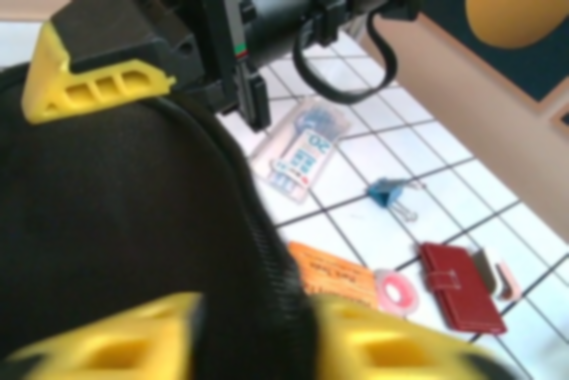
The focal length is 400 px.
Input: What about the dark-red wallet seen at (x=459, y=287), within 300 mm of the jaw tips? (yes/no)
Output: No
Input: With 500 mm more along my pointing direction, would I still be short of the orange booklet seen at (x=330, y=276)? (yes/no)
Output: No
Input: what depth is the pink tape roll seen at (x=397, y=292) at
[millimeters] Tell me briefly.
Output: That's 428 mm.
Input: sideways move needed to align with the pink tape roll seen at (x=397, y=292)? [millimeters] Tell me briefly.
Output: About 159 mm to the right.
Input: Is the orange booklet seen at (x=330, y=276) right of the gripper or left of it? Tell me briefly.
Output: I'm going with right.
